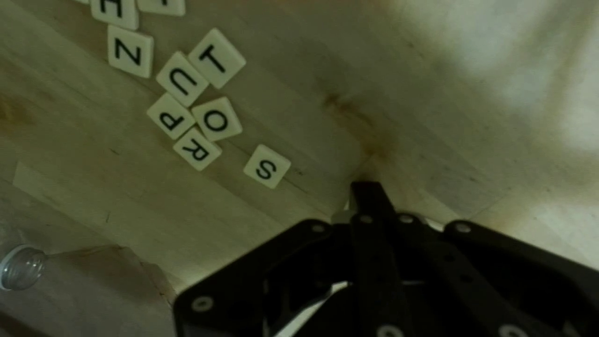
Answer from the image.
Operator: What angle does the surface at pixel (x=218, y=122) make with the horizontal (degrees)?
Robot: 2
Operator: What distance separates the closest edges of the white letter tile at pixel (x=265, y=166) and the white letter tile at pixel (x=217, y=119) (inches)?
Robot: 0.4
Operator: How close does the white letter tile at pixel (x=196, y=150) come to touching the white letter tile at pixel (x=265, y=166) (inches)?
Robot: 0.6
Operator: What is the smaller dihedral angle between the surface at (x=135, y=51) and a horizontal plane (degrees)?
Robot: 2
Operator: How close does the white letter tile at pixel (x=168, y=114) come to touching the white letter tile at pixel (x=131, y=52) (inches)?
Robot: 0.4
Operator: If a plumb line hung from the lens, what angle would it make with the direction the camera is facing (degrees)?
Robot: 34
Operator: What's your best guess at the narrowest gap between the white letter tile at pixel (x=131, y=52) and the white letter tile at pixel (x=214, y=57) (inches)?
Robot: 0.6
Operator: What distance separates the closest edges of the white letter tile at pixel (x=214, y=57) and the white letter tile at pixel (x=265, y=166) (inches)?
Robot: 1.3
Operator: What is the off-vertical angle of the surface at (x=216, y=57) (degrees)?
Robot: 88
